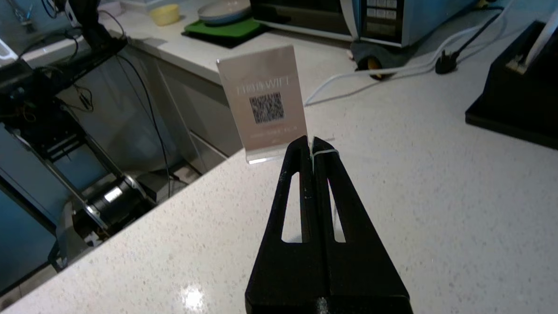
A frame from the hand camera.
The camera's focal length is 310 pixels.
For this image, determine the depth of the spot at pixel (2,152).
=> around 119.6 cm
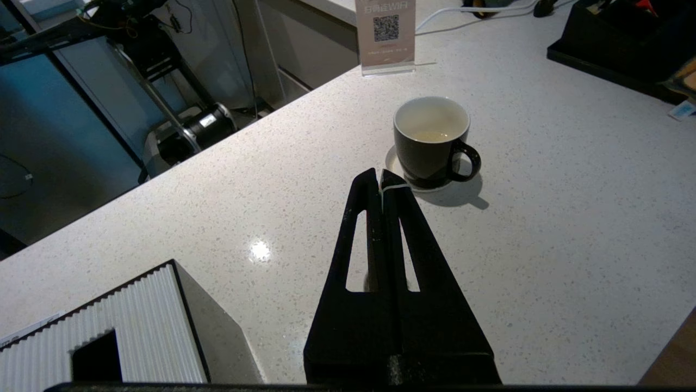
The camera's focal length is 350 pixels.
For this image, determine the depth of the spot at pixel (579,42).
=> around 56.2 cm
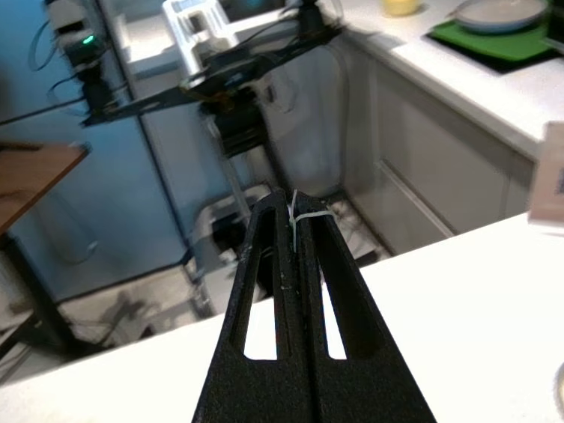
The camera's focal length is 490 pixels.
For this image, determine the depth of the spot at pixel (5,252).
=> around 140.1 cm
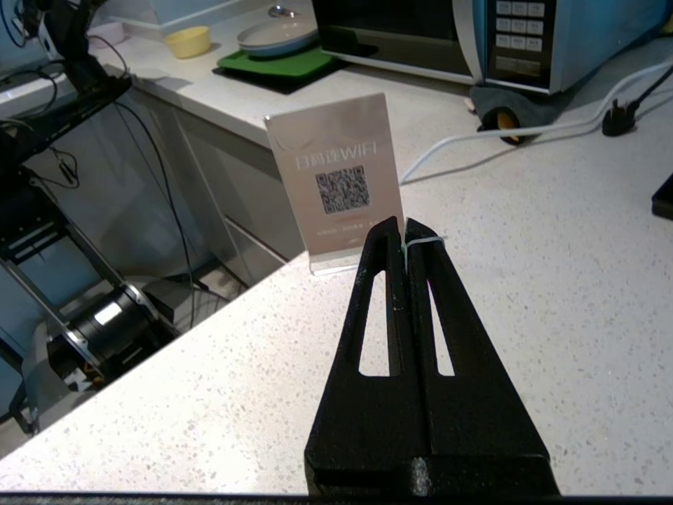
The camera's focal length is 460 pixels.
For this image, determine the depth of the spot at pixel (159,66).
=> around 109.6 cm
